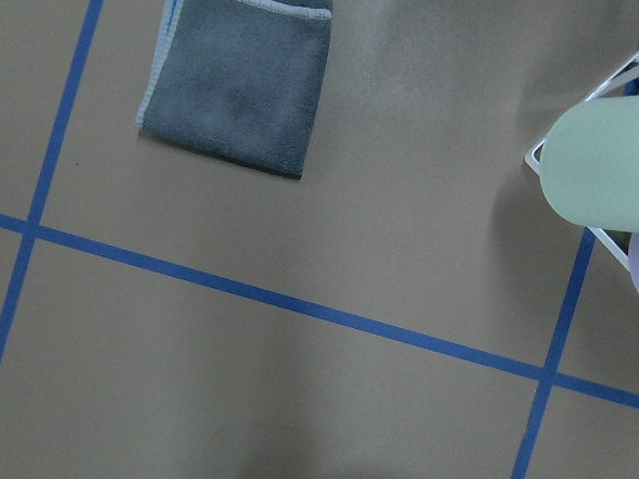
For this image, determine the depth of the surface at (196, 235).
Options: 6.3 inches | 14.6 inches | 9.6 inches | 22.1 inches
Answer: 14.6 inches
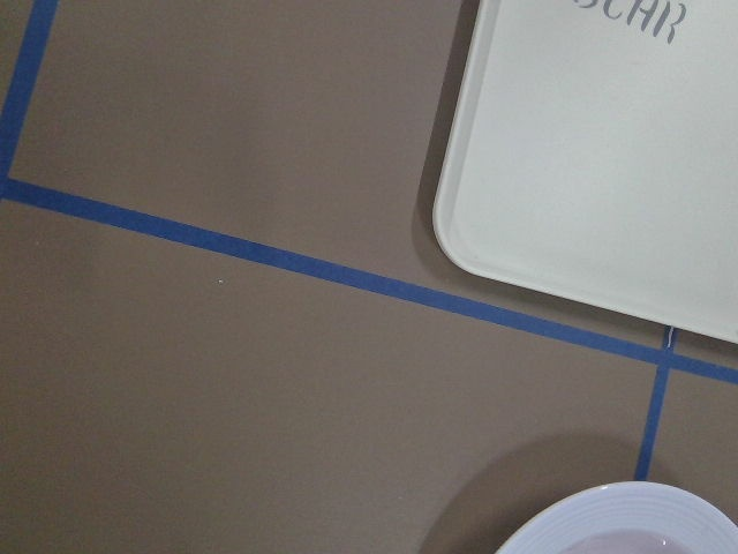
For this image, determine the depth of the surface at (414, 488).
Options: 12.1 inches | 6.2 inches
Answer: 12.1 inches
